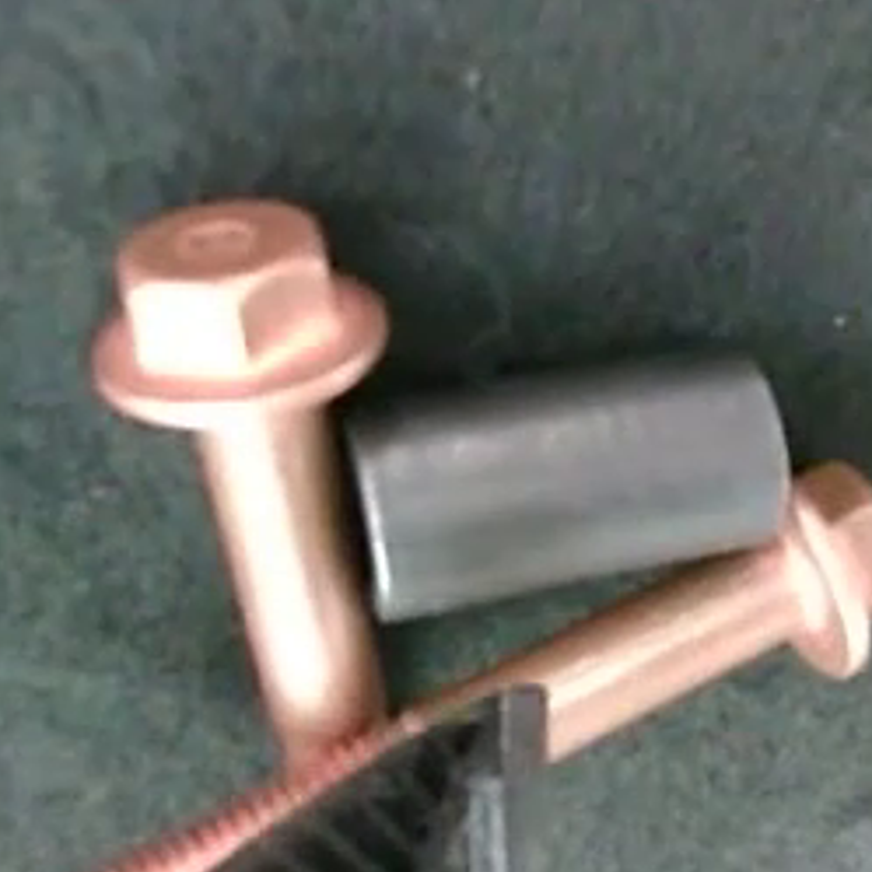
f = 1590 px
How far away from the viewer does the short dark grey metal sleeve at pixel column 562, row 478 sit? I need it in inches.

5.4in

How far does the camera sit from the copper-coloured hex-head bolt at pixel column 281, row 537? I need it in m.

0.133m

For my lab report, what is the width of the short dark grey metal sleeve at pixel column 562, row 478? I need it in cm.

1.8cm

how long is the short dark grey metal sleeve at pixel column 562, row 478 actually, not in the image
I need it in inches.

1.5in

